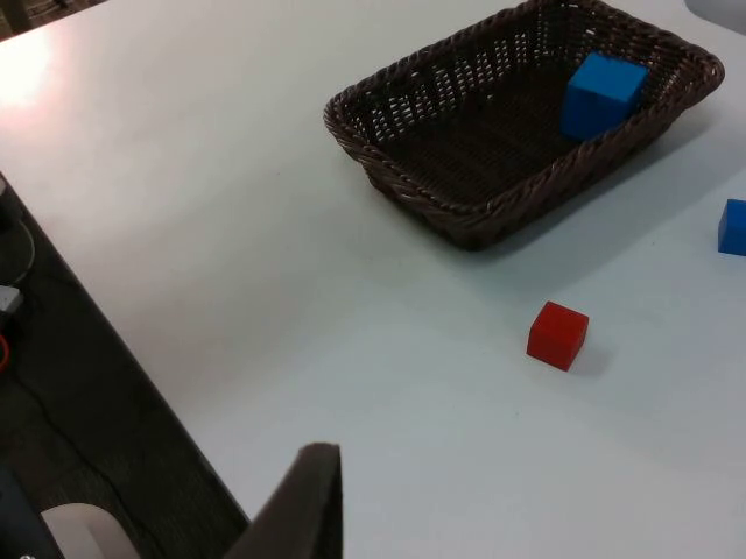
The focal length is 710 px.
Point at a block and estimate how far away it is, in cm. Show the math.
Location: (602, 94)
Edges: (566, 87), (632, 111)
Size in the image = √((632 − 566)² + (111 − 87)²) = 70 px
Actual size ≈ 5.5 cm
Depth = focal length × actual size ÷ size in the image = 710 × 5.5 ÷ 70 = 55.8 cm
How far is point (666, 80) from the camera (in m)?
0.61
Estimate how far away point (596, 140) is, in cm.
52.0
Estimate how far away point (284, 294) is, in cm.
52.8
